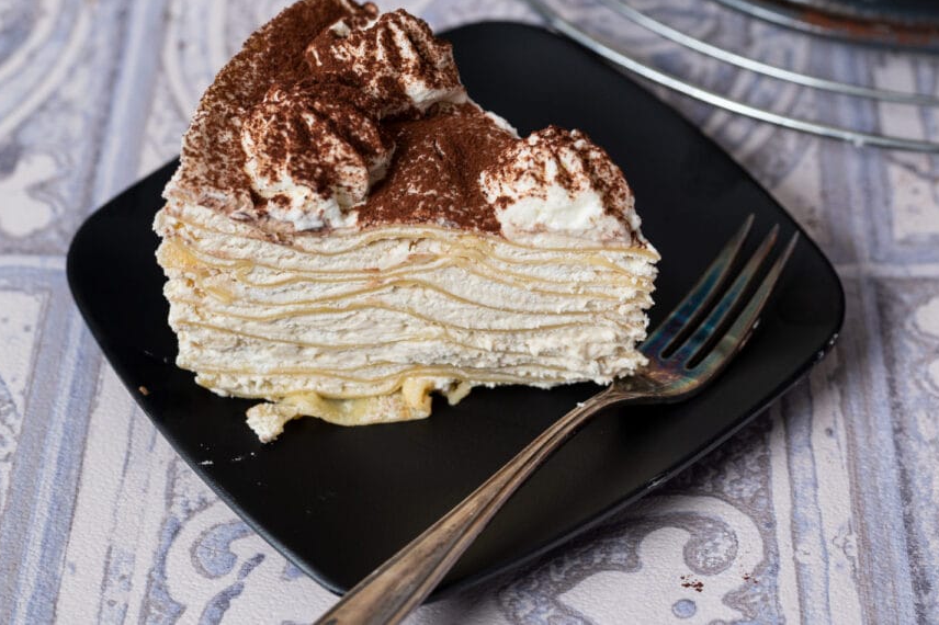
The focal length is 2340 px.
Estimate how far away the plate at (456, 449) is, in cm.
54.8
